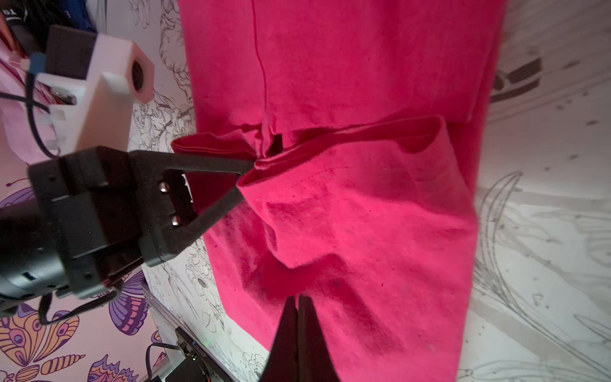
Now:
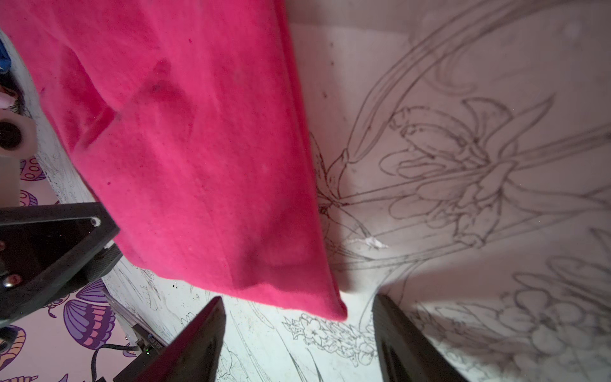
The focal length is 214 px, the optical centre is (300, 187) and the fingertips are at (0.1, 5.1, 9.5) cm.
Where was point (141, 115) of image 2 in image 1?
[326, 304]
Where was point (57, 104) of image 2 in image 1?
[238, 246]
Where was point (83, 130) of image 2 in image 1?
[251, 268]
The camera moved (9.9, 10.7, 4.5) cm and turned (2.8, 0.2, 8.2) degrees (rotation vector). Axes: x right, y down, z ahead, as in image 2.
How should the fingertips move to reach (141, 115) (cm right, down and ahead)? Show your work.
In image 1: (326, 304)
Lens distortion: small
Without the rotation = (326, 304) rotated by (-2.8, -0.2, -8.2) degrees = (344, 313)
Parallax in x = 344 − 141 = 203 px
Pixels from centre = 344 − 300 = 44 px
Depth = (focal length × move right − pixels from centre × move ahead) ÷ parallax = (214 × 9.9 − 44 × 4.5) ÷ 203 = (2118.6 − 198) ÷ 203 = 1920.6 ÷ 203 = 9.5 cm
Right of the camera ≈ -7.0 cm
Down from the camera ≈ -3.0 cm
From the fingertips = (right, down, depth) − fingertips = (-7.0, -3.0, 9.5) − (0.1, 5.1, 9.5) = (-7.1, -8.1, 0.0) cm
Between the fingers? no
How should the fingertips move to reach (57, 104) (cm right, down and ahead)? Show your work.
In image 1: (238, 246)
Lens distortion: small
Without the rotation = (238, 246) rotated by (-2.8, -0.2, -8.2) degrees = (246, 266)
Parallax in x = 246 − 57 = 189 px
Pixels from centre = 246 − 300 = -54 px
Depth = (focal length × move right − pixels from centre × move ahead) ÷ parallax = (214 × 9.9 − (-54) × 4.5) ÷ 189 = (2118.6 − (-243)) ÷ 189 = 2361.6 ÷ 189 = 12.5 cm
Right of the camera ≈ -14.2 cm
Down from the camera ≈ -4.5 cm
From the fingertips = (right, down, depth) − fingertips = (-14.2, -4.5, 12.5) − (0.1, 5.1, 9.5) = (-14.3, -9.6, 3.0) cm
Between the fingers? no
